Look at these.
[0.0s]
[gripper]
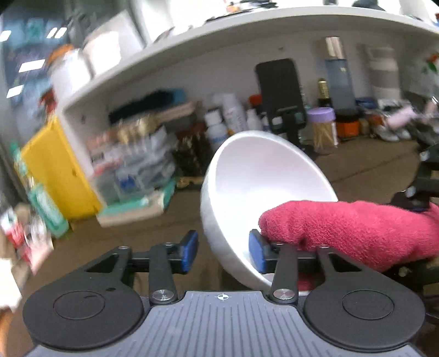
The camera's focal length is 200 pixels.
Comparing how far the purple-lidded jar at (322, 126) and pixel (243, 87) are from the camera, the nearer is the purple-lidded jar at (322, 126).
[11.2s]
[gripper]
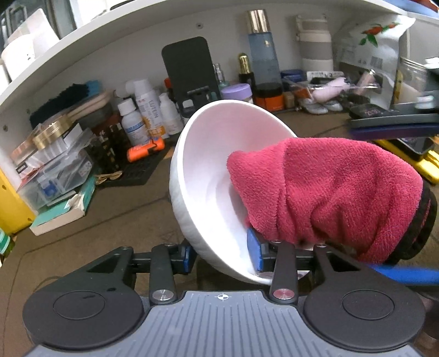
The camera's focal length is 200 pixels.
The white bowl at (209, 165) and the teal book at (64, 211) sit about 26.6cm from each other.
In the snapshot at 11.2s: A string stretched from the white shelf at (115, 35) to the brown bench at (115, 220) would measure 31.5cm.
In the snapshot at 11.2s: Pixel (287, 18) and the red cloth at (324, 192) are 45.5cm apart.
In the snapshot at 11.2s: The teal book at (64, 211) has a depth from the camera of 24.5cm.
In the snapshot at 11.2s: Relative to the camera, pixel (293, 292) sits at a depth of 5.9cm.
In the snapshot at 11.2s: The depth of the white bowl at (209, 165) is 13.6cm.
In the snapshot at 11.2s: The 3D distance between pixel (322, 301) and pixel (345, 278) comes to 1.7cm.
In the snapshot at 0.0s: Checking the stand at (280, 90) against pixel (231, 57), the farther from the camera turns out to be pixel (231, 57).
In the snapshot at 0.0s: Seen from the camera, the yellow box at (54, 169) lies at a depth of 31.1cm.
